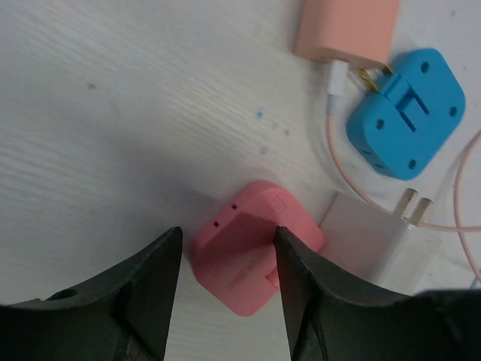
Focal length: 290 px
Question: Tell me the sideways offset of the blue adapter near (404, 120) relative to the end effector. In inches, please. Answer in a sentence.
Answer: For the fingers to line up with the blue adapter near (404, 120), the hand should shift 3.8 inches right.

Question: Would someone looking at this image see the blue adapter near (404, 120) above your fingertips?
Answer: Yes.

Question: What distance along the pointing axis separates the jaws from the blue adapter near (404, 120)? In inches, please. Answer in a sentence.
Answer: The approach-axis offset between the TCP and the blue adapter near (404, 120) is 2.1 inches.

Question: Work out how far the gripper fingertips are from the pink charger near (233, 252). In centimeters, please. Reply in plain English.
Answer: Straight-line range from the fingertips to the pink charger near (233, 252): 1.1 centimeters.

